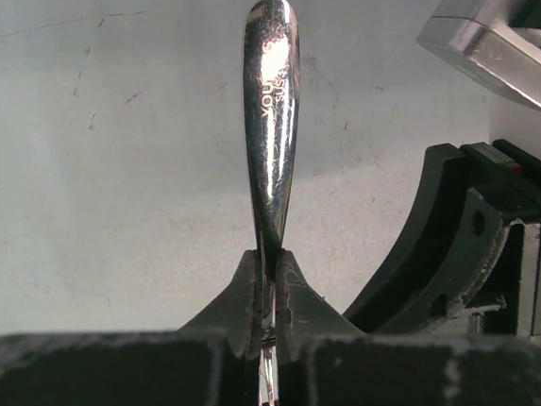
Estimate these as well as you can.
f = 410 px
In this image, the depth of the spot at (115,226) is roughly 29 centimeters.
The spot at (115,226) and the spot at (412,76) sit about 24 centimeters from each other.
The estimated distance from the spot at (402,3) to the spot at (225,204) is 19 centimeters.
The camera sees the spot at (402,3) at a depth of 29 centimeters.
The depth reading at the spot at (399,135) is 31 centimeters.
